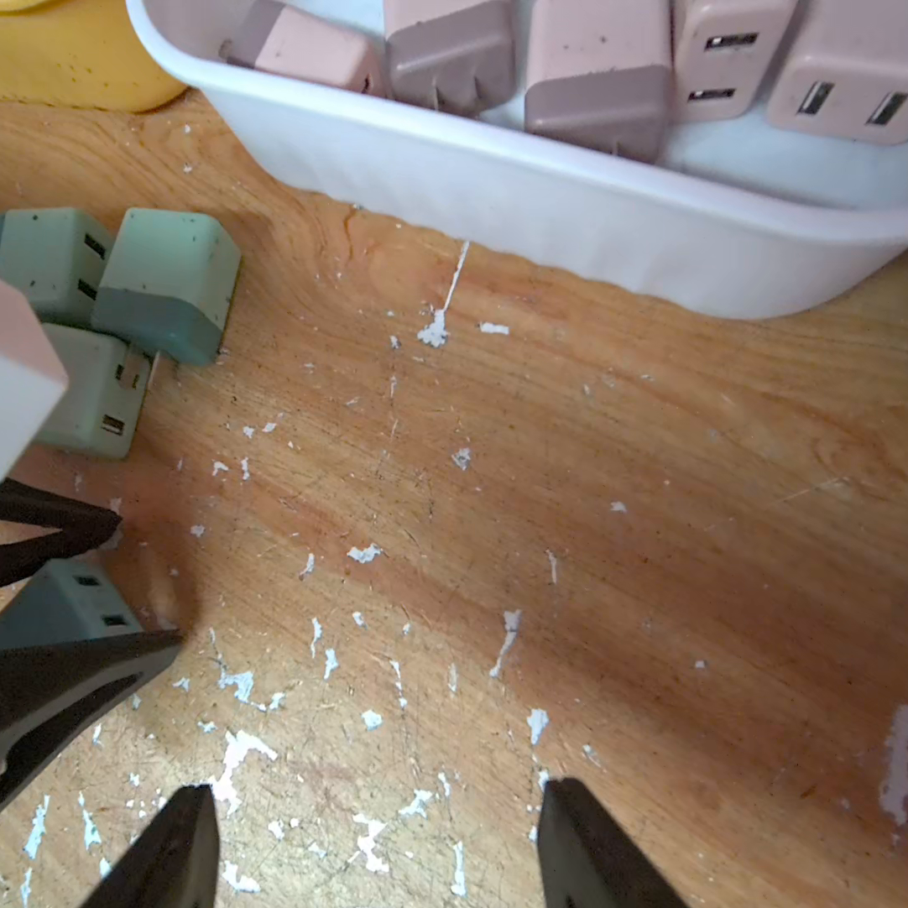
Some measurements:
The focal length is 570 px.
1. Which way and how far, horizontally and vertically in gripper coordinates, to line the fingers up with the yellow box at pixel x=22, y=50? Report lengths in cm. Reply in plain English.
The sideways and vertical offset from the gripper's axis to the yellow box at pixel x=22, y=50 is 13.7 cm left and 13.2 cm up.
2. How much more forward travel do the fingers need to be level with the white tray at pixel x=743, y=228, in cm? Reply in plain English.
Along the gripper's pointing direction, the white tray at pixel x=743, y=228 lies ahead of the fingertips by 6.6 cm.
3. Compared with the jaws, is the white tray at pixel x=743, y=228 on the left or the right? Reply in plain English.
The white tray at pixel x=743, y=228 lies to the gripper's right.
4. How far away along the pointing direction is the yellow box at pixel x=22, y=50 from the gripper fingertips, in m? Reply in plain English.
Measured along the approach axis, the fingertips are short of the yellow box at pixel x=22, y=50 by 0.198 m.
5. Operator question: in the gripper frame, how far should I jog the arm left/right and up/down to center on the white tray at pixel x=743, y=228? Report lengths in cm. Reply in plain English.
The sideways and vertical offset from the gripper's axis to the white tray at pixel x=743, y=228 is 7.6 cm right and 8.1 cm up.
